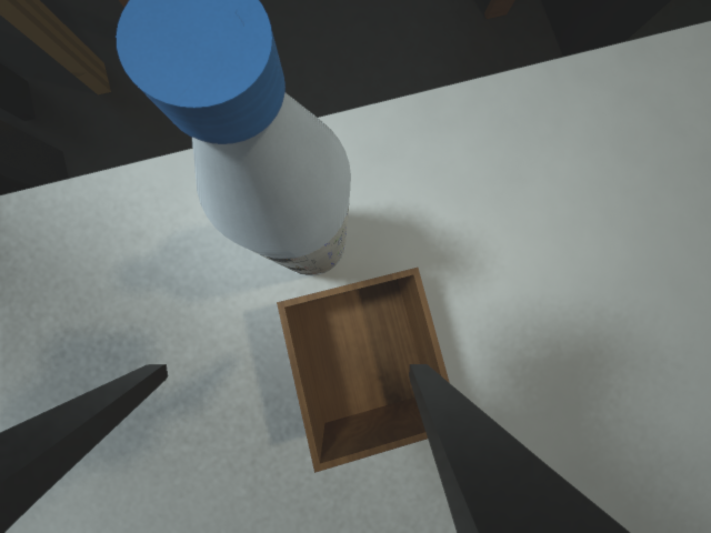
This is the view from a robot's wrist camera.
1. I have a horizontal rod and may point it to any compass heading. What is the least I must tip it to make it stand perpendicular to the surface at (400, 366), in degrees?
90 degrees
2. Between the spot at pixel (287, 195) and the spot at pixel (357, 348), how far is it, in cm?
19.2 centimeters
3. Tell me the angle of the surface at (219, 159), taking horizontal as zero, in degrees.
65 degrees
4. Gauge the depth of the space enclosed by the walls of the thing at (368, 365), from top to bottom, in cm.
5.9 centimeters
